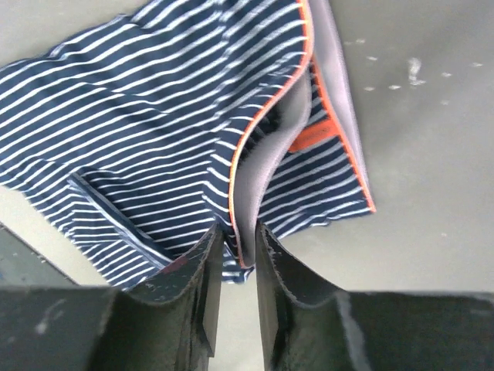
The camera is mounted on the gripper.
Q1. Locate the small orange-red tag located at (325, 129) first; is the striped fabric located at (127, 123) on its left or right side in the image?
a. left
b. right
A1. a. left

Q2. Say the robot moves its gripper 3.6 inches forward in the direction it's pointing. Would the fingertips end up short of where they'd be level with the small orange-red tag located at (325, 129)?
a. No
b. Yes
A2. a. No

